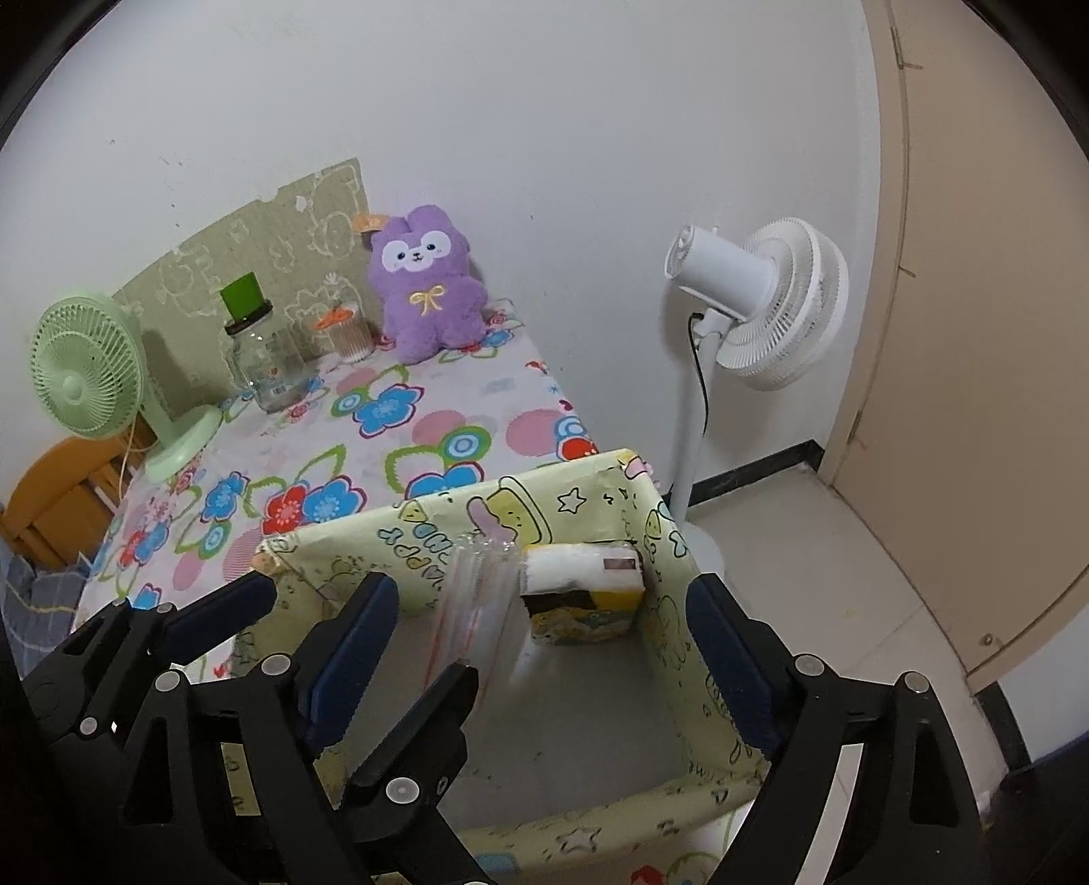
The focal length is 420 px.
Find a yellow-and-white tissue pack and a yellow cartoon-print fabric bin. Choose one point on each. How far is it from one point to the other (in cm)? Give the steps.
Yellow-and-white tissue pack: pixel (581, 589), depth ≈ 16.0 cm
Yellow cartoon-print fabric bin: pixel (578, 501), depth ≈ 19.5 cm
Difference across the image ≈ 3.2 cm
Depth difference = 19.5 − 16.0 = 3.5 cm
Distance = √(difference across the image² + depth difference²) = √(3.2² + 3.5²) = 4.7 cm
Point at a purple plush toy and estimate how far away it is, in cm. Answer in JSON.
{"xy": [426, 282], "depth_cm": 46.4}
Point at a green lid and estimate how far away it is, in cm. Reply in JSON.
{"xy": [243, 297], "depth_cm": 38.8}
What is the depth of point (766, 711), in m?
0.063
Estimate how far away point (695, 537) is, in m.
1.044
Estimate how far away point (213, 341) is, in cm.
51.0
